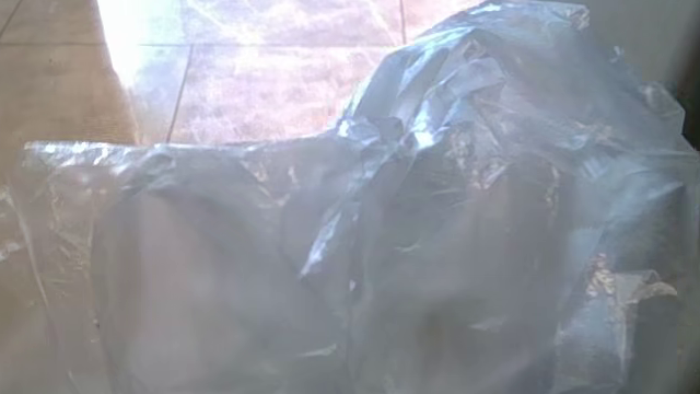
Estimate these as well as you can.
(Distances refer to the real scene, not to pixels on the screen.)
* **the spot at <307, 20> to the spot at <156, 56> dist:** 31 cm.
* **straight-line distance the spot at <133, 102> to the spot at <209, 20>:** 29 cm.
* **line length the spot at <78, 118> to the spot at <406, 10>:** 69 cm.
* **the spot at <209, 20> camera depth:** 144 cm.
* **camera depth of the spot at <307, 20>:** 145 cm.
* **farther from lens, the spot at <303, 12> or the spot at <133, 102>:** The spot at <303, 12>.
* **the spot at <78, 118> distance to camera:** 120 cm.
